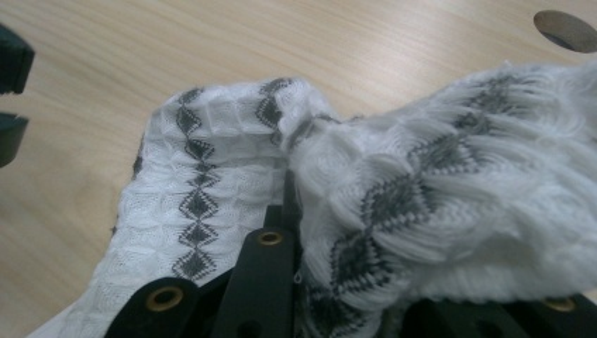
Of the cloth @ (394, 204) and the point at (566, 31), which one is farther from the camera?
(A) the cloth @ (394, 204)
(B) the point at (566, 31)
B
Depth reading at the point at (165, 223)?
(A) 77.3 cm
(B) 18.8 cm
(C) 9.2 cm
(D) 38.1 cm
C
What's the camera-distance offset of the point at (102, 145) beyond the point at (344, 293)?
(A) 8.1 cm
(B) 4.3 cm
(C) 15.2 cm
A
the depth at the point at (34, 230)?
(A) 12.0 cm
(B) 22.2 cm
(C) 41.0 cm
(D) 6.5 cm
A
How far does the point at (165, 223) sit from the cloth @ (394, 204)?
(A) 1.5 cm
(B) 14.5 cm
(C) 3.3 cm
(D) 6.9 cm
D
